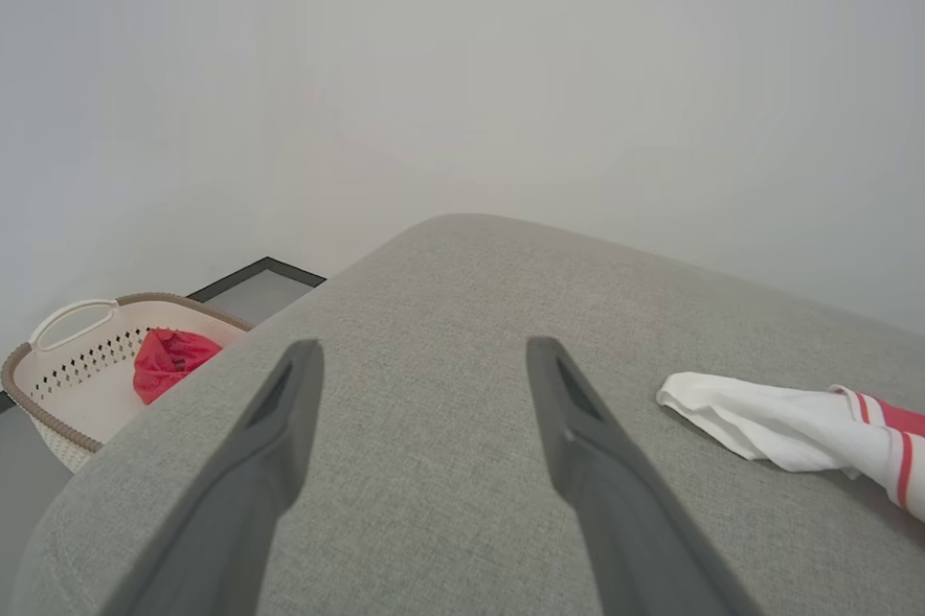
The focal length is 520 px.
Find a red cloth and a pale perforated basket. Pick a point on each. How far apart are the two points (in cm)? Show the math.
Red cloth: at (176, 351), depth ≈ 65.1 cm
Pale perforated basket: at (69, 374), depth ≈ 63.6 cm
Offset in the image plane ≈ 13.2 cm
Depth offset = 65.1 - 63.6 = 1.5 cm
Total distance = sqrt(offset in the image plane^2 + depth offset^2) = sqrt(13.2^2 + 1.5^2) = 13.3 cm
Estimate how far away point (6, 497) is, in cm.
56.9
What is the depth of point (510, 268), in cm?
43.7
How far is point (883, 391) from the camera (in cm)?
31.7
